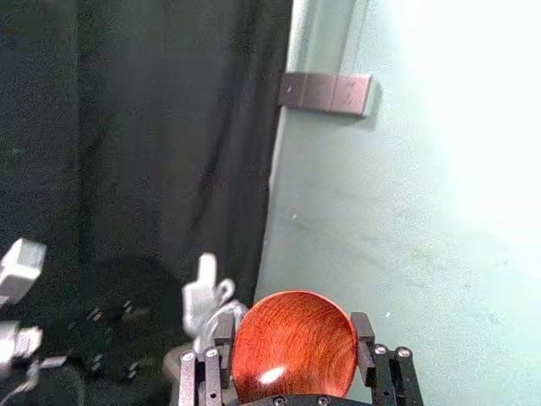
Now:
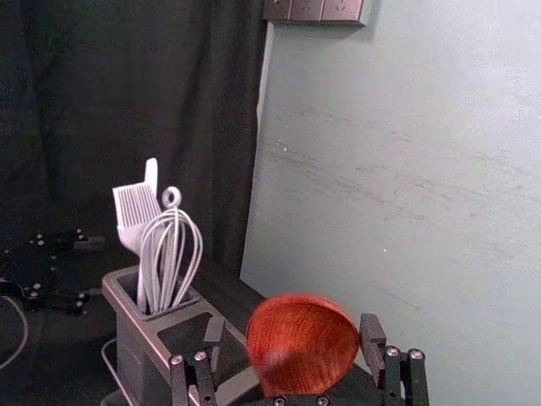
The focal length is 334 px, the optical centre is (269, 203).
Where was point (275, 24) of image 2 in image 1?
[288, 108]
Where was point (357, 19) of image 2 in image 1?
[361, 112]
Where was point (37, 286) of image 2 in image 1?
[99, 356]
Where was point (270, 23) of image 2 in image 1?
[284, 108]
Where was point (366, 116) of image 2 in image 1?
[369, 192]
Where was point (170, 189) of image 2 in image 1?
[224, 284]
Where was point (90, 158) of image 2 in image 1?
[119, 222]
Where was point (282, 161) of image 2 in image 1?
[292, 226]
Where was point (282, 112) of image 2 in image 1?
[293, 183]
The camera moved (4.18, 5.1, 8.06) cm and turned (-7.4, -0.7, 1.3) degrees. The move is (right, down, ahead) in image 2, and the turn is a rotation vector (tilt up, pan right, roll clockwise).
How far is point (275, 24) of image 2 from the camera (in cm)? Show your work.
Match in image 1: (288, 108)
Lens distortion: small
Corrected for the turn = (288, 108) rotated by (7.4, 0.7, -1.3) degrees = (290, 59)
Disparity in y = 59 - 24 = 35 px
Pixels from centre = 59 - 203 = -144 px
Depth = (focal length × move down - pixels from centre × move ahead) / disparity = (334 × 5.1 - (-144) × 8.06) / 35 = (1703.4 - (-1160.64)) / 35 = 2864.04 / 35 = 81.8 cm
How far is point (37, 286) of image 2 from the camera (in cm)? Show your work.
Match in image 1: (99, 356)
Lens distortion: small
Corrected for the turn = (99, 356) rotated by (7.4, 0.7, -1.3) degrees = (115, 309)
Disparity in x = 115 - 37 = 78 px
Pixels from centre = 115 - 269 = -154 px
Depth = (focal length × move right - pixels from centre × move ahead) / disparity = (334 × 4.18 - (-154) × 8.06) / 78 = (1396.12 - (-1241.24)) / 78 = 2637.36 / 78 = 33.8 cm
